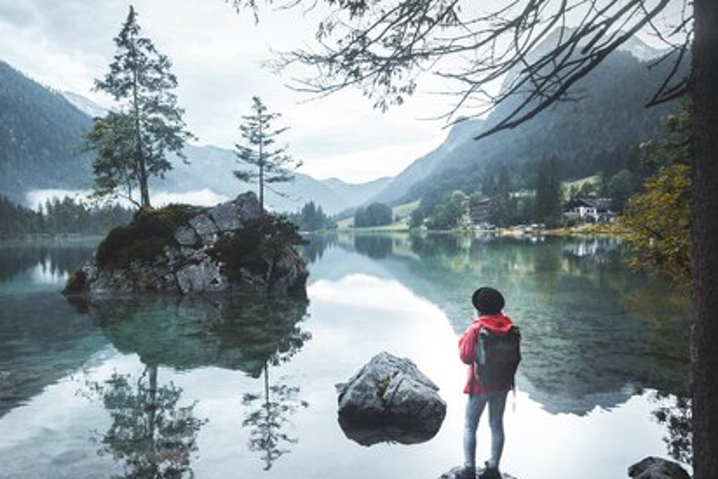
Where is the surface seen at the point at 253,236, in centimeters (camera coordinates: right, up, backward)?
(-768, 17, -3567)

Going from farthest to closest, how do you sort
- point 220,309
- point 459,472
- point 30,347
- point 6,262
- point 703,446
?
point 6,262, point 220,309, point 30,347, point 459,472, point 703,446

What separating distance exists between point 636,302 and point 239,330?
2135cm

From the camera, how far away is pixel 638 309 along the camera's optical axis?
2673cm

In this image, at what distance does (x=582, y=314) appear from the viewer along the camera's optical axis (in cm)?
2574

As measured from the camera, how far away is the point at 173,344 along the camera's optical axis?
19189 millimetres

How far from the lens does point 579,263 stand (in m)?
52.8

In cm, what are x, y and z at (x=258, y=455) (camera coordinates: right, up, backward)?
(-203, -433, -966)

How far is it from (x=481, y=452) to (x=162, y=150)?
3791cm

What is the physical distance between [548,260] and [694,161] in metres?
55.8

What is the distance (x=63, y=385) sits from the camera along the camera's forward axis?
1355 centimetres

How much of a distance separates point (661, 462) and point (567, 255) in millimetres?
59596

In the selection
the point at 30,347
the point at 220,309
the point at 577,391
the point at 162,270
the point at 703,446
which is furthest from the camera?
the point at 162,270

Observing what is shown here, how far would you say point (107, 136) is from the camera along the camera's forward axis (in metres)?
37.6

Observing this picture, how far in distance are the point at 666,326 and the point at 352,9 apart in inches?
838

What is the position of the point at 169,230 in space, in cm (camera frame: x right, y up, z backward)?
(-1383, 58, -3557)

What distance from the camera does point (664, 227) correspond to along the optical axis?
1201cm

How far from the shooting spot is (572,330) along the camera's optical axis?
22.2 m

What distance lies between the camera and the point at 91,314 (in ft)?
82.9

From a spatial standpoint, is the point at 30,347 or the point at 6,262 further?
the point at 6,262

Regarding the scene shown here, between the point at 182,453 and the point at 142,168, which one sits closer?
the point at 182,453

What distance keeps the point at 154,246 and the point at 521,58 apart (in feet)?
110

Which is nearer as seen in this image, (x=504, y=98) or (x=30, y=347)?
(x=504, y=98)
